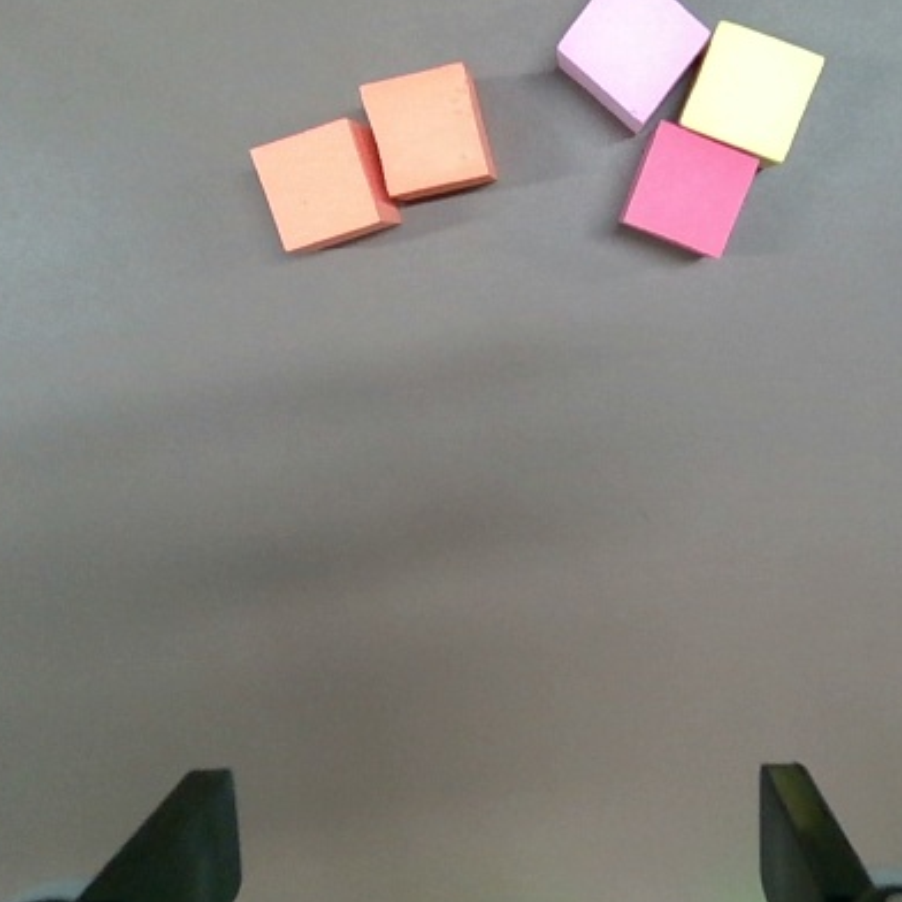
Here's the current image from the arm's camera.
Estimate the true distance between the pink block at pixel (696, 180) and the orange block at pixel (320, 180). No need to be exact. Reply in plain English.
213 millimeters
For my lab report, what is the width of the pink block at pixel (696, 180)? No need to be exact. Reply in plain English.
Around 60 millimeters across.
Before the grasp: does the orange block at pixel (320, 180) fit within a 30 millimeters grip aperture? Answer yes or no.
no
